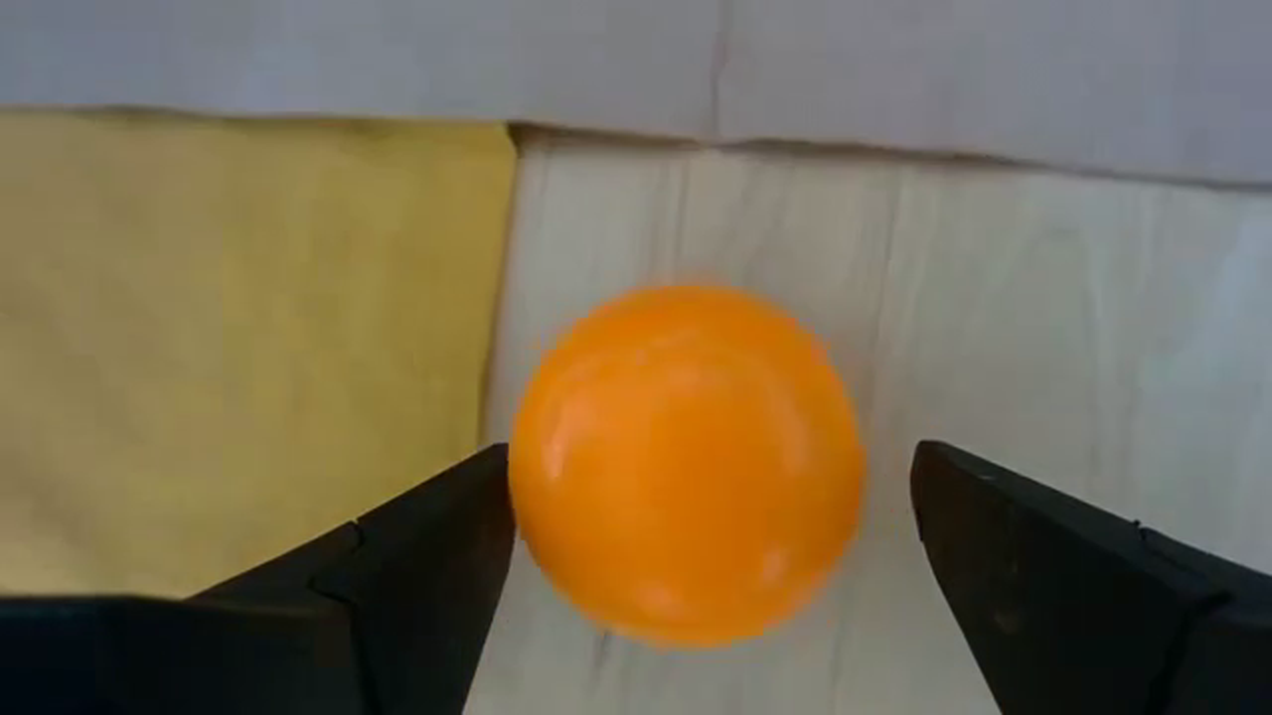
Ignore everything else; how wide is the orange ball near (684, 467)? 5.0cm.
